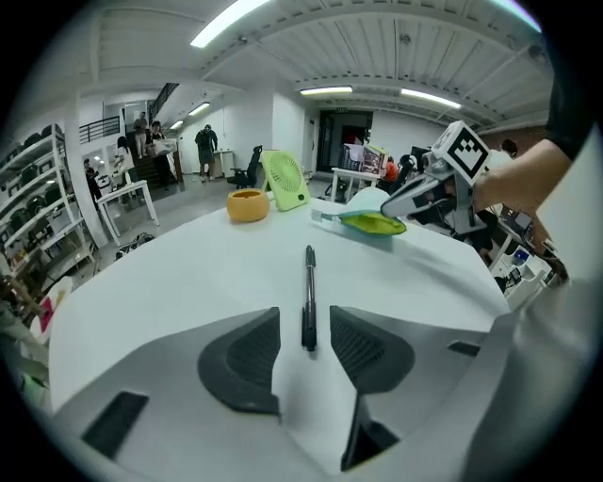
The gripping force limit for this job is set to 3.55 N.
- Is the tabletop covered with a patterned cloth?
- No, the tabletop is plain white.
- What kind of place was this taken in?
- A large indoor workspace
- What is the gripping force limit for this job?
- 3.55 N
- How much farther into the scene does point (228, 261) lie than point (237, 304)?
- Roughly 5.5 cm farther from the camera.
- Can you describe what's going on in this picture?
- A gripper is pointed at a dark pen lying on a white tabletop, with a round orange container, a light green slotted object and a green and pale blue item further back. On the right, a second gripper with a black-and-white square marker is next to someone's arm. Behind the table is a large, bright room with shelves, desks and several people.
